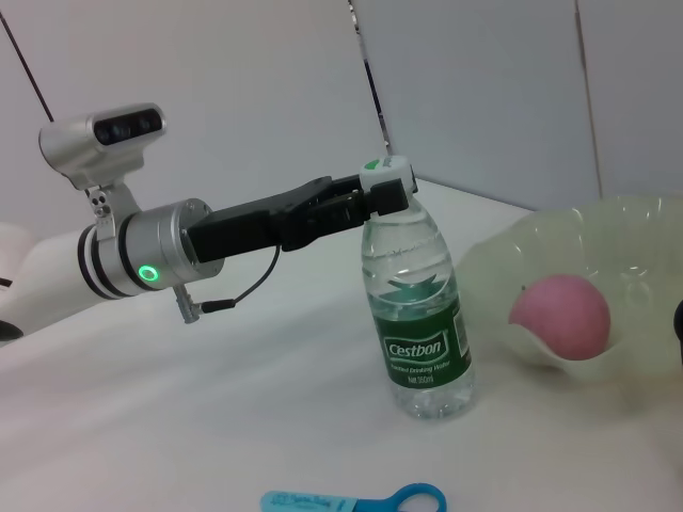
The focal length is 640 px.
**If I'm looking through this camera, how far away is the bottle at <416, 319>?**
roughly 15.6 inches

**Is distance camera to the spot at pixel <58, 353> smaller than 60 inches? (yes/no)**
yes

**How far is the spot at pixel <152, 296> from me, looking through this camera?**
roughly 30.9 inches

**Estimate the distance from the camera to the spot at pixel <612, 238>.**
roughly 21.1 inches

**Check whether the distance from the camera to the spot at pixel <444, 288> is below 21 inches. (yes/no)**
yes

